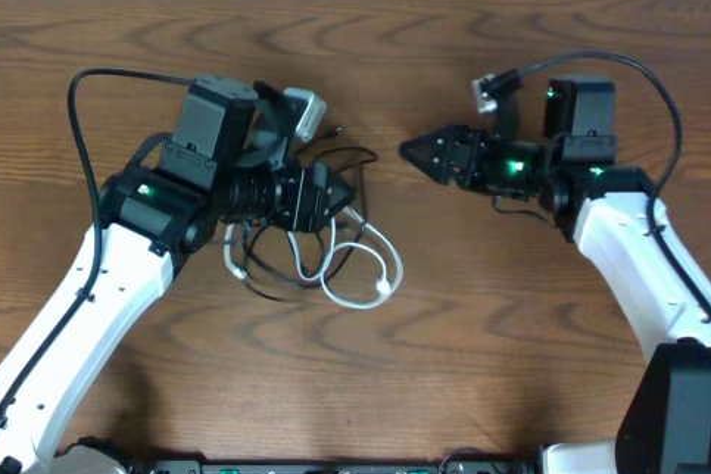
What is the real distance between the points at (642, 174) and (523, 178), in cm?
12.2
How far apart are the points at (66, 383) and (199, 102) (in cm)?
23.0
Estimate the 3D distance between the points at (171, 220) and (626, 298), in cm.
35.8
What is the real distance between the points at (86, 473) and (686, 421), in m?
0.481
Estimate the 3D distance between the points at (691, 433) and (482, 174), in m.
0.359
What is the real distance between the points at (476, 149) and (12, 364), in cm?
50.3
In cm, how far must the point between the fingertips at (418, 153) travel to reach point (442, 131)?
7.7
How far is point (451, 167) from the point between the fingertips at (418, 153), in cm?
8.7
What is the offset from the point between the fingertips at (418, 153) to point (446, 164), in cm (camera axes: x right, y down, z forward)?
1.0, 2.0, -8.8
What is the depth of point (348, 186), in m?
0.673
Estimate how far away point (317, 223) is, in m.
0.635
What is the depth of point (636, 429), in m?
0.465
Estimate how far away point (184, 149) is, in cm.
54.1
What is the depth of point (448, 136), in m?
0.729
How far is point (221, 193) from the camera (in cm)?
58.1
